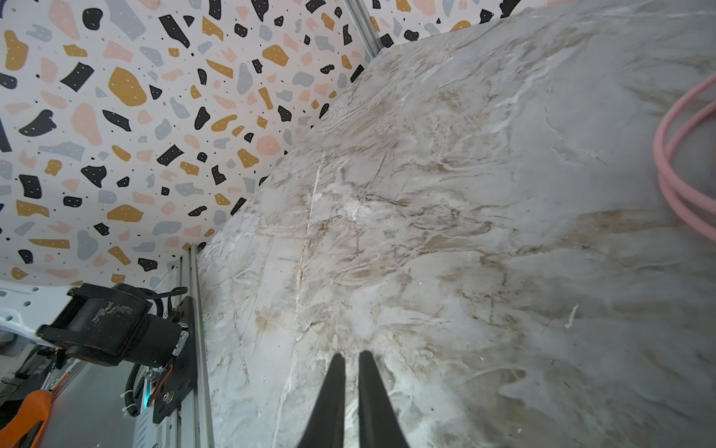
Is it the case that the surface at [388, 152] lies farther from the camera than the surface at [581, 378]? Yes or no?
yes

